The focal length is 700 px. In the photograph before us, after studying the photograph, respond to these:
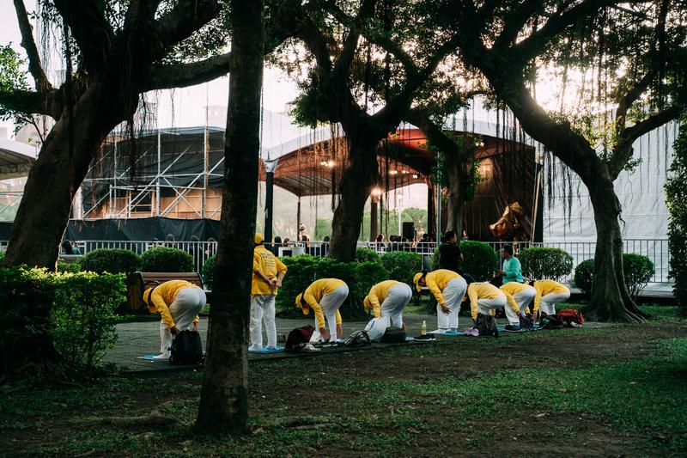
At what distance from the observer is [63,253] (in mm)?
20984

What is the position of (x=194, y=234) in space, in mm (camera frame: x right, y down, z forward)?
(-5485, 190, 25688)

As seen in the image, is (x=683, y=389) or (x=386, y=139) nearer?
(x=683, y=389)

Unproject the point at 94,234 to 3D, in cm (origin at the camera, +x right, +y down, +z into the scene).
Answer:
(-977, 20, 2742)

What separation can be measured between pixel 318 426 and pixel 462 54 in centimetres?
1081

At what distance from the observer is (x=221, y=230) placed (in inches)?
216

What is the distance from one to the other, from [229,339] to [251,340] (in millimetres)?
5268

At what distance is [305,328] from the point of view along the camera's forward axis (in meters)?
10.7

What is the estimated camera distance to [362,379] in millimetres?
8156

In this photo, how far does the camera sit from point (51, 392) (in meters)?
7.13

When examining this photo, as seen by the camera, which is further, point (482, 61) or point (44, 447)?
point (482, 61)

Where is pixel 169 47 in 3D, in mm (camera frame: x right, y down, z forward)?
(-2208, -2300, 8859)

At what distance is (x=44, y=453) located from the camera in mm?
4770

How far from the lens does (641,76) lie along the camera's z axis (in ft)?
55.1

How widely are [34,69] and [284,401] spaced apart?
5523mm

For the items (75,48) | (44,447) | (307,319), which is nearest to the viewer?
(44,447)

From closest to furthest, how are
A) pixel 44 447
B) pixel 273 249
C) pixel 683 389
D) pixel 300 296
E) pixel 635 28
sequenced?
1. pixel 44 447
2. pixel 683 389
3. pixel 300 296
4. pixel 635 28
5. pixel 273 249

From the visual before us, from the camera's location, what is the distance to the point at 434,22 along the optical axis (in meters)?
14.0

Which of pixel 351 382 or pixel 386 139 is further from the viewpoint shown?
pixel 386 139

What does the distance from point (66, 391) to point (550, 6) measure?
478 inches

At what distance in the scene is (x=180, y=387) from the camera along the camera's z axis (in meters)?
7.49

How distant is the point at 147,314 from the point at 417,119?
28.1ft

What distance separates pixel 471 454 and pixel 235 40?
362 cm
